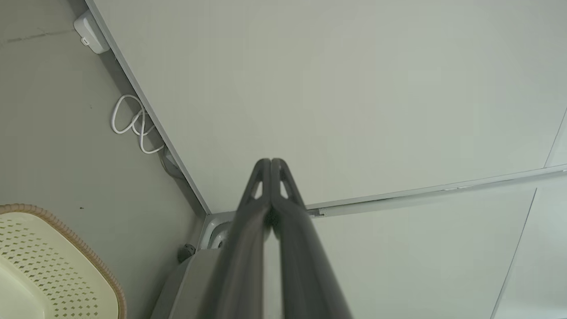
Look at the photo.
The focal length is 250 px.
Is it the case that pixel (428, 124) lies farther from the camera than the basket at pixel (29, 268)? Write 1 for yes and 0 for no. 1
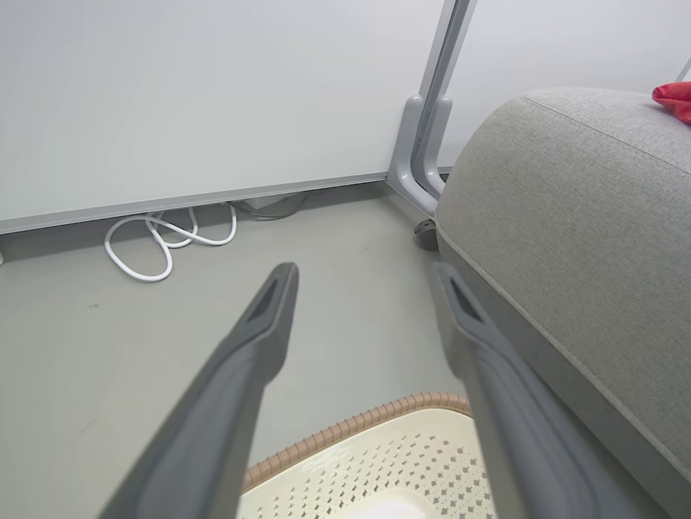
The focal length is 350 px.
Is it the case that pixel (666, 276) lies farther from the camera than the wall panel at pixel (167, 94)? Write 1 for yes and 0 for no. 0
